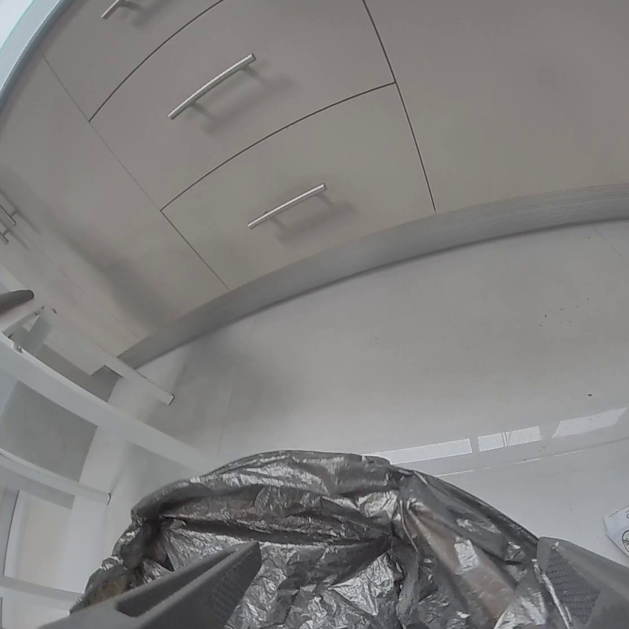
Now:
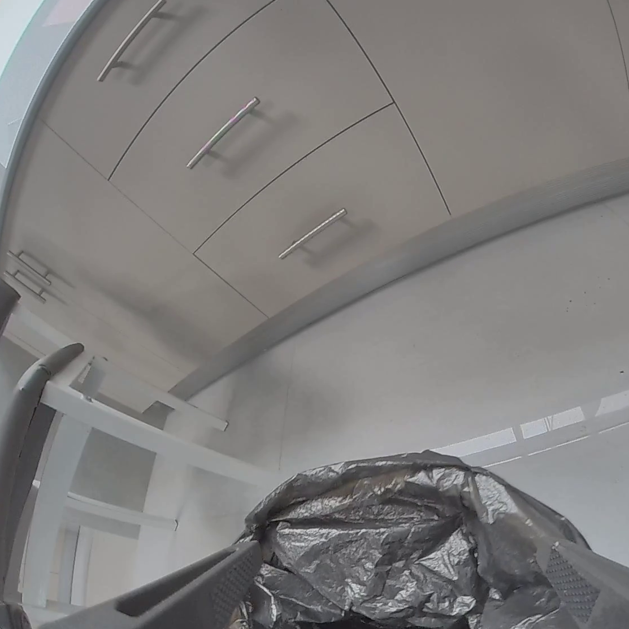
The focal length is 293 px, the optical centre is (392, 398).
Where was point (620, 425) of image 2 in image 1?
[580, 449]
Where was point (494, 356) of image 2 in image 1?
[457, 362]
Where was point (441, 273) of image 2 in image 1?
[416, 270]
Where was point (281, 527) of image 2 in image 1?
[176, 526]
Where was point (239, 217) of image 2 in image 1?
[214, 178]
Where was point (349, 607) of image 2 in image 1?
out of view
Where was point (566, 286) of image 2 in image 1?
[542, 300]
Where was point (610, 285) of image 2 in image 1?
[587, 306]
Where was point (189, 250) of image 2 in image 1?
[157, 206]
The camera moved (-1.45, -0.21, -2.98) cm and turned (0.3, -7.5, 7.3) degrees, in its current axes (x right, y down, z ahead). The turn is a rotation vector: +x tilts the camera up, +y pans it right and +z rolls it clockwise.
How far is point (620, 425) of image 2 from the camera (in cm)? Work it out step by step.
In image 1: (580, 449)
Lens distortion: too large to triangulate
Depth ≈ 31.0 cm
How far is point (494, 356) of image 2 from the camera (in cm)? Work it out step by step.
In image 1: (457, 362)
Lens distortion: small
Corrected for the turn = (457, 362) rotated by (-0.3, 7.5, -7.3) degrees = (493, 351)
Shift in y = 351 - 356 = -5 px, too small to triangulate
Depth ≈ 44.4 cm
